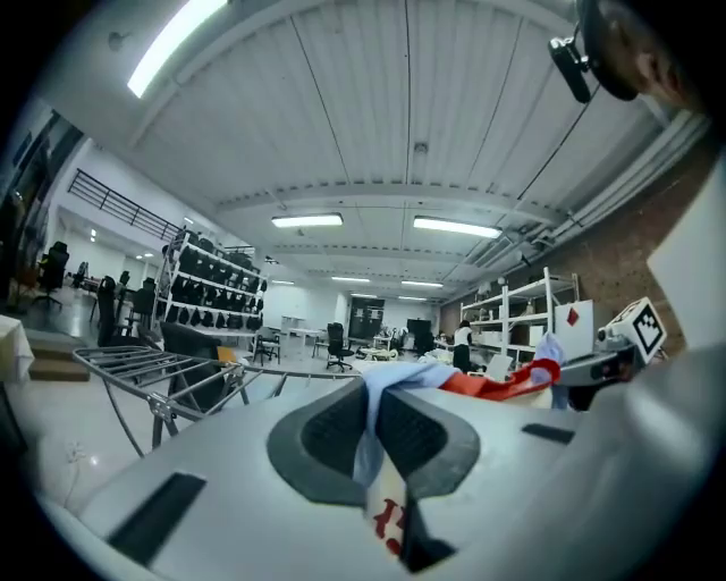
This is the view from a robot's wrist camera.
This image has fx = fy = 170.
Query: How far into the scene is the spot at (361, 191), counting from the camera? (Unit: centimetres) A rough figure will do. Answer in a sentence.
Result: In this image, the depth of the spot at (361, 191) is roughly 201 cm.
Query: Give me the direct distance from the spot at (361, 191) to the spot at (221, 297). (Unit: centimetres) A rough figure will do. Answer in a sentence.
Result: Measured in 3D, the distance from the spot at (361, 191) to the spot at (221, 297) is 292 cm.
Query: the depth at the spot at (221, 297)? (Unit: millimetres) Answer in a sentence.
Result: In camera coordinates, the spot at (221, 297) has a depth of 2508 mm.
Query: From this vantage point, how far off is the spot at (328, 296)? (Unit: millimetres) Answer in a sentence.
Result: The spot at (328, 296) sits 5389 mm from the camera.
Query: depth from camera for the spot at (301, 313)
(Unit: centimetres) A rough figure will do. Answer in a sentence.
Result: From where the picture was taken, the spot at (301, 313) is about 526 cm away.
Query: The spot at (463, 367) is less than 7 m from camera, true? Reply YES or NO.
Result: YES
